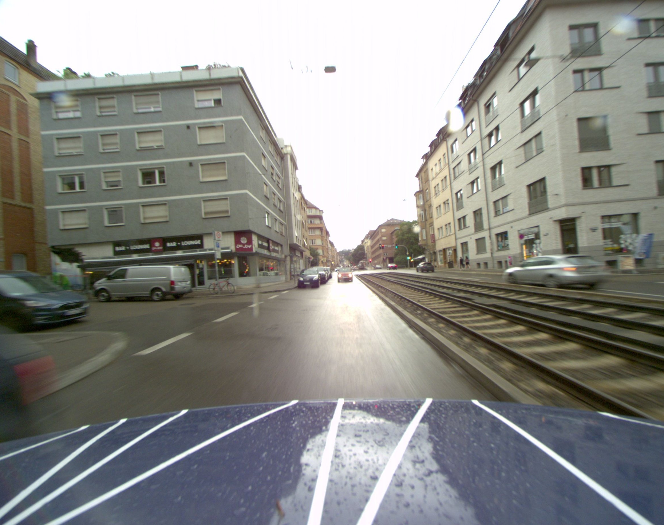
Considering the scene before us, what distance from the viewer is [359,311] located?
9.50 metres

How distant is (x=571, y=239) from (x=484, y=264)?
1017 cm

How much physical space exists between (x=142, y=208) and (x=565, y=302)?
25.2m

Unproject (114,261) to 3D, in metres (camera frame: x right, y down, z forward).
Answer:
(-15.82, -0.03, 19.74)

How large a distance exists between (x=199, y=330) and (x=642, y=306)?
11.9 meters

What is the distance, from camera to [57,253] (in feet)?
66.7

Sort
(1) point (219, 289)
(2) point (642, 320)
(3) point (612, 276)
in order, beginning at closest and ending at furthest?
(2) point (642, 320)
(3) point (612, 276)
(1) point (219, 289)

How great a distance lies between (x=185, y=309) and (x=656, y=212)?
30.6 m

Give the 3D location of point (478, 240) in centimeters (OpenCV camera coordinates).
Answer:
(1768, -263, 3072)

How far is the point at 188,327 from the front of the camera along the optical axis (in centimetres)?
807

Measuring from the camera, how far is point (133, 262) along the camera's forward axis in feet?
64.2

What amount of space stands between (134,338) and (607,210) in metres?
27.6

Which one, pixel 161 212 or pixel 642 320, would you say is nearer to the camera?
pixel 642 320

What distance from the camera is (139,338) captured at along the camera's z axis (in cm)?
698

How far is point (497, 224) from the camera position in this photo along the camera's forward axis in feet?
86.5

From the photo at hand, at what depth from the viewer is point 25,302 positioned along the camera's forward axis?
7.94m

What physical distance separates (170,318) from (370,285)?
14.3 meters

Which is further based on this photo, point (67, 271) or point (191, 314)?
point (67, 271)

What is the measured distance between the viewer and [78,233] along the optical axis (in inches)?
791

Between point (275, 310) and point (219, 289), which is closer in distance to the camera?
point (275, 310)

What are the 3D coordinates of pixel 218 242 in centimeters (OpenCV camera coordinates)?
(-838, -145, 1973)

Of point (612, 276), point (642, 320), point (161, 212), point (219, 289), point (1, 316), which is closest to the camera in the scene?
point (642, 320)

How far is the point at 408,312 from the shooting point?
864 centimetres
